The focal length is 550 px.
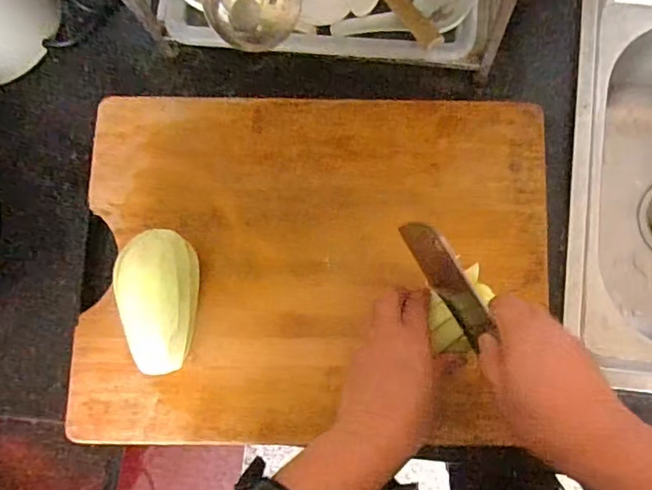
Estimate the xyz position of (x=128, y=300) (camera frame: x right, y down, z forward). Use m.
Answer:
(-0.143, 0.041, 0.430)

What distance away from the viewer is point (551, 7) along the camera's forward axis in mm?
520

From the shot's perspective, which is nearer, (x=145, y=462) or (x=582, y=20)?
(x=582, y=20)

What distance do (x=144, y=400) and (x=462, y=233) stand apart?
0.987 ft

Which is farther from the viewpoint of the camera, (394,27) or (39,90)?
(39,90)

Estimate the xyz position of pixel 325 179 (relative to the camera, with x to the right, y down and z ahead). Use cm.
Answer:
(0.2, -5.7, 48.4)

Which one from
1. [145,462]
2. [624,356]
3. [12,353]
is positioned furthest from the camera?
[145,462]

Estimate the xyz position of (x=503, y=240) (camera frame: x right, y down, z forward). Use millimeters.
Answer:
(156, -4, 459)

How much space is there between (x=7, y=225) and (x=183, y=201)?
16.2 centimetres

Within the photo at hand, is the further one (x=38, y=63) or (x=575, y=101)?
(x=38, y=63)

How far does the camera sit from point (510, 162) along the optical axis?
47.0 cm

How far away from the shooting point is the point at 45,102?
21.77 inches

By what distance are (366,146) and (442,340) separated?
0.183 metres

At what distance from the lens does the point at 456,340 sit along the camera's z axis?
420 mm

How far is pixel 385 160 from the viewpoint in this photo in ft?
1.580

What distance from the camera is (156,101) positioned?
523 mm

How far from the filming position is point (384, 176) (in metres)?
0.478

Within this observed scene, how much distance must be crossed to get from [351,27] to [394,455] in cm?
35.9

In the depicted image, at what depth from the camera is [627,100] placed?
0.642m

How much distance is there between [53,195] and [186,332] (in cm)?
20.9

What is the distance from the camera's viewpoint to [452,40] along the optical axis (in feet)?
1.602

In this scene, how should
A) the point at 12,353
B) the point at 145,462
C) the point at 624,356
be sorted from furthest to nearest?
the point at 145,462, the point at 12,353, the point at 624,356

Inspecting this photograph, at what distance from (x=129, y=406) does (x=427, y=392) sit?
25.5 centimetres
